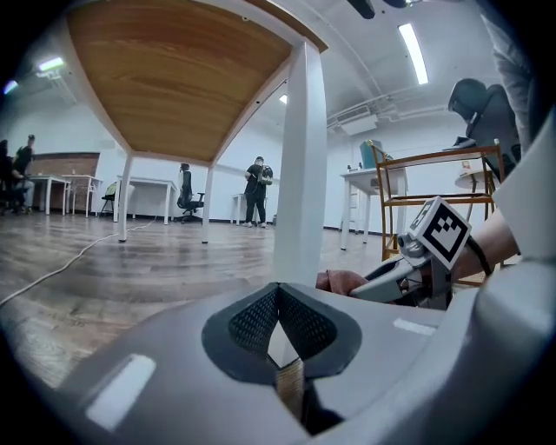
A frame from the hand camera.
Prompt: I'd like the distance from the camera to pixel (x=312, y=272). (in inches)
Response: 6.8 inches.

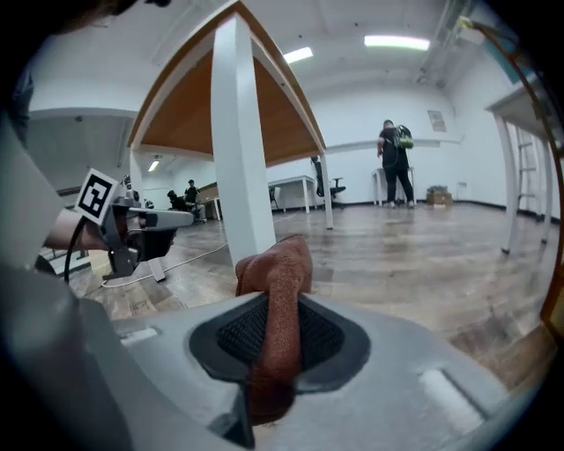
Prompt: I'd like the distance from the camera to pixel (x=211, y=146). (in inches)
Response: 27.8 inches.

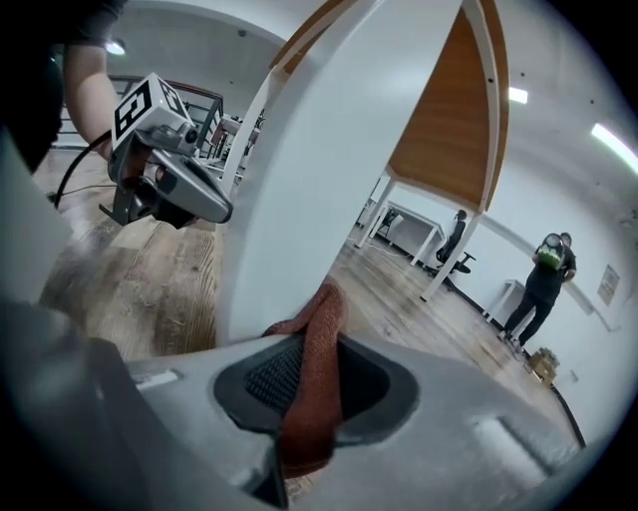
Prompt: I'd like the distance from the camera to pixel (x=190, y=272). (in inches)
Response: 10.8 inches.

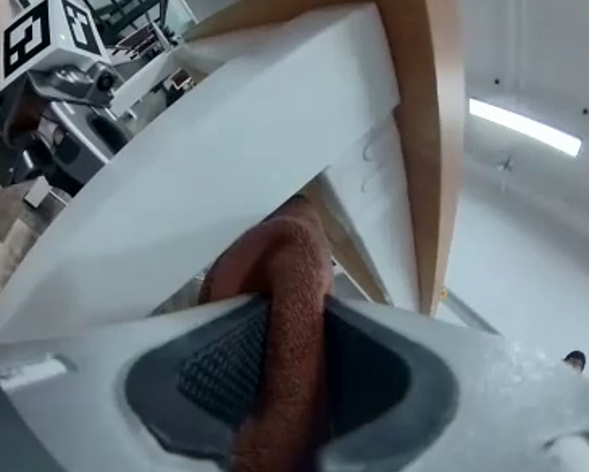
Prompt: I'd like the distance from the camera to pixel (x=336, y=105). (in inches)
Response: 3.4 inches.

